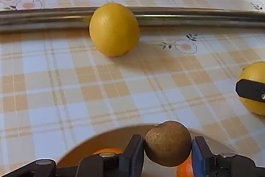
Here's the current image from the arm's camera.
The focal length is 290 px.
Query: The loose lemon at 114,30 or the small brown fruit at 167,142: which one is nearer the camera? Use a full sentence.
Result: The loose lemon at 114,30 and the small brown fruit at 167,142 differ in depth, and the closer of them is the small brown fruit.
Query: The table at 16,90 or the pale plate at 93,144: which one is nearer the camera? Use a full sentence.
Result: The table at 16,90 and the pale plate at 93,144 differ in depth, and the closer of them is the pale plate.
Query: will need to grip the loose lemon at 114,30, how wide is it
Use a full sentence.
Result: From the image, the width of the loose lemon at 114,30 is estimated at 55 millimeters.
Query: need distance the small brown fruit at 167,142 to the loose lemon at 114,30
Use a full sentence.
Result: The small brown fruit at 167,142 and the loose lemon at 114,30 sit about 191 millimeters from each other.
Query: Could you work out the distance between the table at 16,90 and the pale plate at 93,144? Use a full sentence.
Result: The distance of the table at 16,90 from the pale plate at 93,144 is about 111 millimeters.
